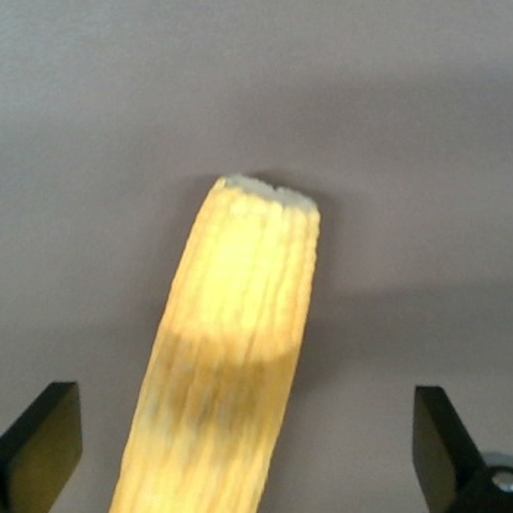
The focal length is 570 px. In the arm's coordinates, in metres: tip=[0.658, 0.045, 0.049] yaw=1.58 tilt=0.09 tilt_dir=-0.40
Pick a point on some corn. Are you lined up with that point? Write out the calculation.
Corn: at (235, 339)
Going straight down, the gripper lands at: (255, 378)
Offset right in the picture: about -0.006 m
Offset up in the picture: about 0.013 m
Picture right, in the arm's axes = (cos(yaw), sin(yaw)) = (cos(1.58), sin(1.58)) = (-0.009, 1.000)
Picture up, in the arm's axes = (-sin(yaw), cos(yaw)) = (-1.000, -0.009)
Move = offset right * picture right + offset up * picture up = -0.006 * (-0.009, 1.000) + 0.013 * (-1.000, -0.009) = (-0.013, -0.006) m
New position = tip + move = (0.658, 0.045) + (-0.013, -0.006) = (0.645, 0.039) m
Distance to move = sqrt((-0.013)^2 + (-0.006)^2) = 0.014 m
Lined up (within 0.02 m)? 0.014 < 0.02, so yes
